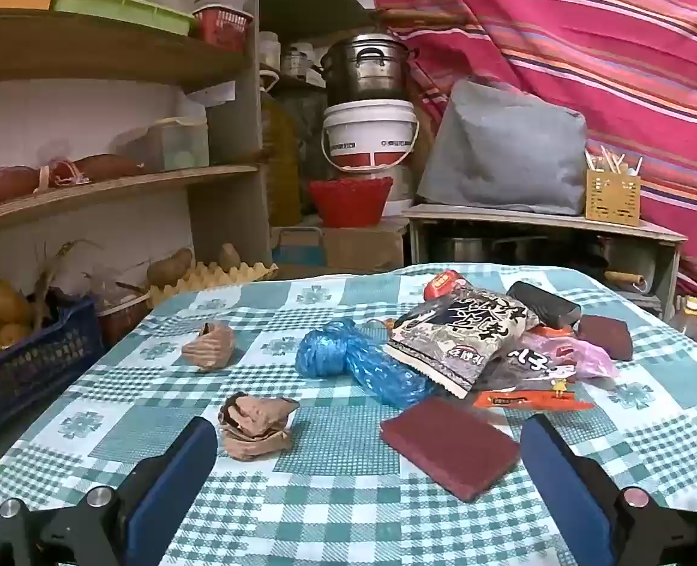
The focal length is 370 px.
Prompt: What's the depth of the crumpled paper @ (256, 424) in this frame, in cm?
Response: 21.6 cm.

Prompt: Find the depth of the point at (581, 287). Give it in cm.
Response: 47.7 cm.

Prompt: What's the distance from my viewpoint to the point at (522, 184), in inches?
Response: 34.6 in.

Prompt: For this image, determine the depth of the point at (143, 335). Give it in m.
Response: 0.442 m.

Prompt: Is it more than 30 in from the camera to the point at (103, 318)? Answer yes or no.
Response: No.

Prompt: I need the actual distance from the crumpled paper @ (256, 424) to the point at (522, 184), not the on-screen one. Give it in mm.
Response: 912 mm.

